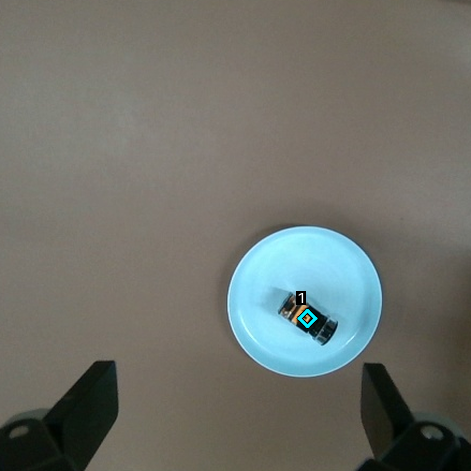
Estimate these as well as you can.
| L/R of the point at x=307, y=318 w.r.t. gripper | right |
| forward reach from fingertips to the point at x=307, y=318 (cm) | 31.2 |
